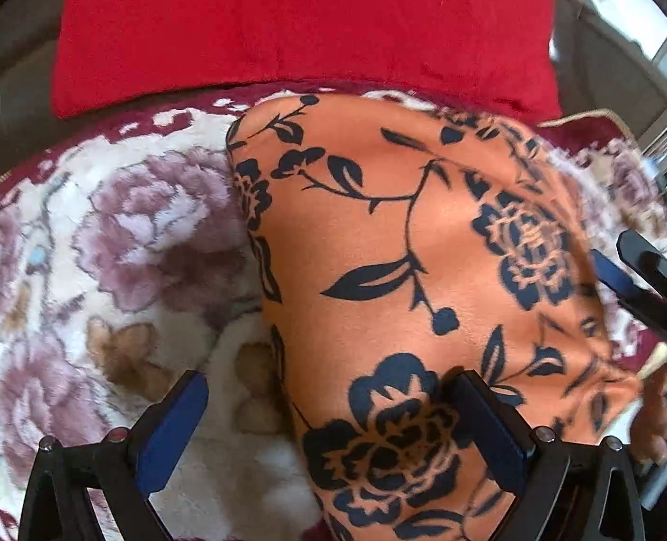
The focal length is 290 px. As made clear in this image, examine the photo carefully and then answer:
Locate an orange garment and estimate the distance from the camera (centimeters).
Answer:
(424, 266), 11.1 centimeters

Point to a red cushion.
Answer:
(301, 30)

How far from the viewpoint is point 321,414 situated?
96 mm

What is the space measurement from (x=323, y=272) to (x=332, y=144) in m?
0.065

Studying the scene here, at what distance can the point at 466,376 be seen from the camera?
0.312ft

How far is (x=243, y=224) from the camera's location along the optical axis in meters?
0.178

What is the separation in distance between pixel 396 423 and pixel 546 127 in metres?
0.624

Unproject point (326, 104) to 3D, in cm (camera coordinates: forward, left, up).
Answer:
(14.2, 0.3, 9.3)

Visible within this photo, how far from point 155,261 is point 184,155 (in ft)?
0.299

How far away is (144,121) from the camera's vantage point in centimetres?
20.5

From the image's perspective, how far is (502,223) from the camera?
0.124 m

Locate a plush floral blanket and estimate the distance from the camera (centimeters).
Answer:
(107, 266), 14.3 centimeters

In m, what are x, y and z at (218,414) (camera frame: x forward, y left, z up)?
(0.129, 0.060, -0.075)

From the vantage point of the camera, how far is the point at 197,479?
109 mm

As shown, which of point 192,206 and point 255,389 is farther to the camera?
point 192,206

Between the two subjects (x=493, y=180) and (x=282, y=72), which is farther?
(x=282, y=72)

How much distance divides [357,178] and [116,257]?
153 millimetres

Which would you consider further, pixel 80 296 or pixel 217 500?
pixel 80 296

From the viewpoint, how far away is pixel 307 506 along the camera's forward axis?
117 millimetres

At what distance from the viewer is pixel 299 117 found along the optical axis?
0.139 metres
